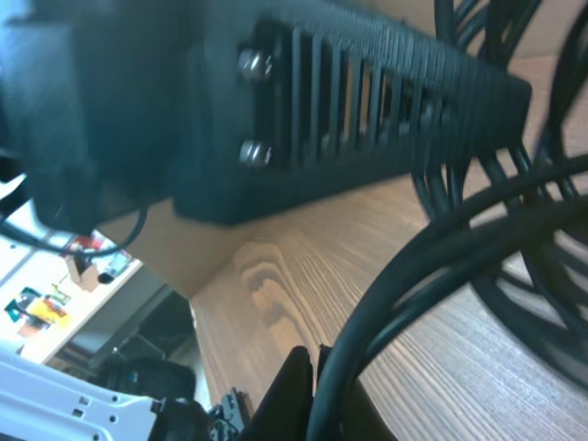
Depth-wise, of the spot at 75,331 and the spot at 386,128, the nearer is the spot at 386,128.
Between the spot at 324,277 and the spot at 119,232, the greater distance from the camera belongs to the spot at 119,232.
Along the camera's viewing axis, the spot at 344,139 is 9.3cm out.
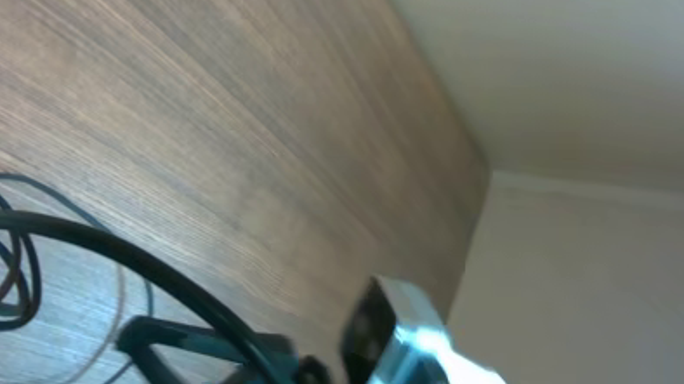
Depth-wise, of the spot at 92,124 and the spot at 351,287, the nearer is the spot at 92,124.
Between the spot at 573,28 and the spot at 549,80, the greater distance from the camera belongs to the spot at 549,80.
Along the camera's viewing axis, the spot at 556,237 is 96.6cm out.
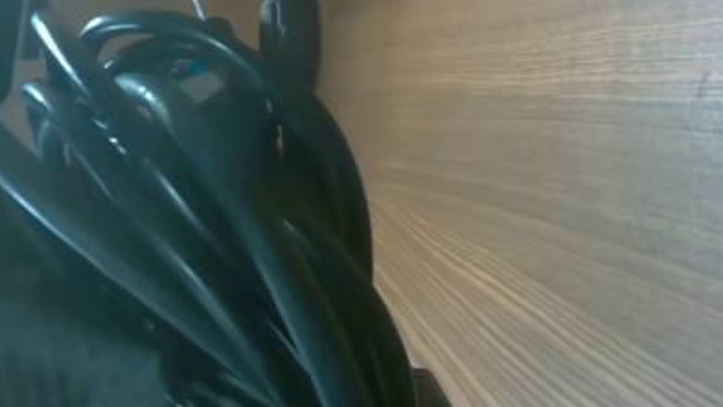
Depth-wise, of the spot at 466,330 and the spot at 534,168, the nearer is the spot at 534,168.
Between the spot at 249,293 and the spot at 409,260, the greater distance from the camera belongs to the spot at 409,260.
Along the camera's viewing axis, the spot at 287,313 is 8.3cm out.
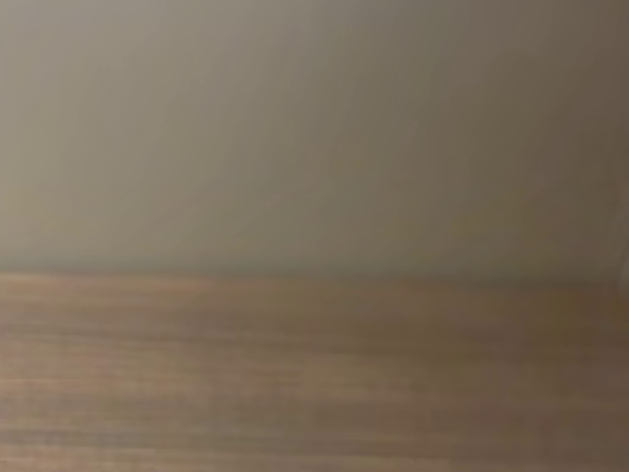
Along the camera's viewing axis, the spot at 243,251 is 65.0cm out.
